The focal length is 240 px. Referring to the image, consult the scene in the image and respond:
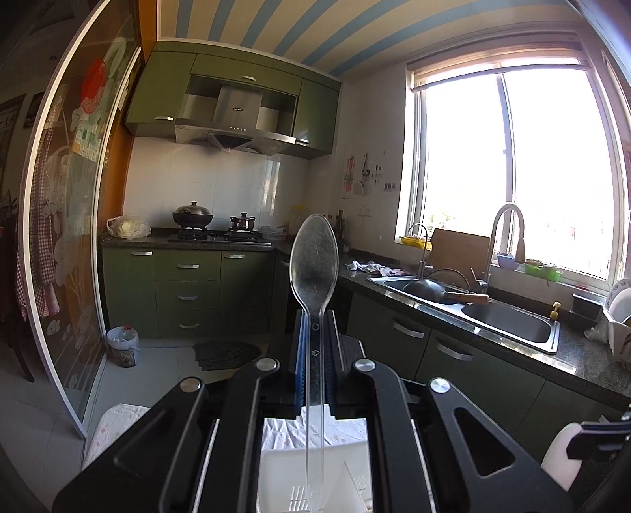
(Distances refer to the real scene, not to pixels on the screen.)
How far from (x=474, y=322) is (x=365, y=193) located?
1.353 m

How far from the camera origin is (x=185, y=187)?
1816 millimetres

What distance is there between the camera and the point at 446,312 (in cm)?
67.9

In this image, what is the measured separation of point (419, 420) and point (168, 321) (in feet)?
5.907

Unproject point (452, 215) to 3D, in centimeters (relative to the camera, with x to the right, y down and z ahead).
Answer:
(83.7, -25.9, 128.0)

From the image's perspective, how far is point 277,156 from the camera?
85.64 inches

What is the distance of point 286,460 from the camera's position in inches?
4.98

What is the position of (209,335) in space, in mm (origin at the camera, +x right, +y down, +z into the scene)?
(-779, 574, 1643)

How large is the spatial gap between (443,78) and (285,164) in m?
1.630

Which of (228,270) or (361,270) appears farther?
(228,270)

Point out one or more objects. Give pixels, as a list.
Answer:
- clear plastic spoon [314, 257]

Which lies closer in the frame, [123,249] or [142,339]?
[123,249]

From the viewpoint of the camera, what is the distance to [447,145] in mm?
1258

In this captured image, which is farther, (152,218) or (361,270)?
(152,218)

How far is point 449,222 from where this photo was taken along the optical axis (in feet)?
4.259

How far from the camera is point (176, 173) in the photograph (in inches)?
68.77

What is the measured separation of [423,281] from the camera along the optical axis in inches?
38.18

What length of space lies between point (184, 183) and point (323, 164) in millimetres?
1274
